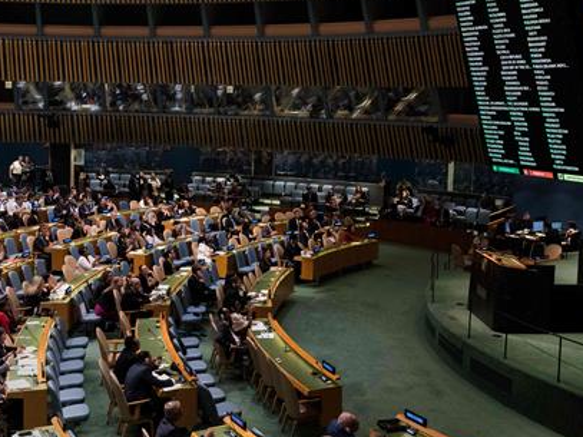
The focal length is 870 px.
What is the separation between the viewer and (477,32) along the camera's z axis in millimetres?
13964

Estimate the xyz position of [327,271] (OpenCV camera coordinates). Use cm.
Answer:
(75, 111, 1821)

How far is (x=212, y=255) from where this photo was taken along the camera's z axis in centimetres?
1695

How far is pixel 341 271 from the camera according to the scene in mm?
19215

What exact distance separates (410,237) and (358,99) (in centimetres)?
392

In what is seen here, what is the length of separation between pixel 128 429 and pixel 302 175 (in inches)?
744

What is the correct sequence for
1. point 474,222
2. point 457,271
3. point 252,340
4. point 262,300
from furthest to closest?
1. point 474,222
2. point 457,271
3. point 262,300
4. point 252,340

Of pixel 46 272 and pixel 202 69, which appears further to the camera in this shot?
pixel 202 69

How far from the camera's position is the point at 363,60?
22171 mm

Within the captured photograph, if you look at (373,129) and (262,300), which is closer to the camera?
(262,300)

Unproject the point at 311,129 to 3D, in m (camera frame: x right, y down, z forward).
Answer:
(0.55, -2.45, 24.02)

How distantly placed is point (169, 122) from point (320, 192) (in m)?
5.09

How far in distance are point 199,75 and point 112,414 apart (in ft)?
52.6

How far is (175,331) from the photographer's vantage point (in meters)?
12.5

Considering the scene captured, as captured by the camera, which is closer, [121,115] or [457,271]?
[457,271]

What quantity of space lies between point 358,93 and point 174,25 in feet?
20.6

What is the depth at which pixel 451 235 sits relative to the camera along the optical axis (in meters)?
22.1

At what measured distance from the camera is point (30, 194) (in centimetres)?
2350

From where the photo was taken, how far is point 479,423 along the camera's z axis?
10.3 meters

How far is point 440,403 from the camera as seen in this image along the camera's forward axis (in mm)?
10933

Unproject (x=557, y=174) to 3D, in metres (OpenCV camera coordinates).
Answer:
(4.15, -0.69, 13.56)

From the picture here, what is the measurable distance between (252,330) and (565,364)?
399 centimetres

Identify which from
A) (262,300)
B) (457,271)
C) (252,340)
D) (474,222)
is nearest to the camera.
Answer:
(252,340)
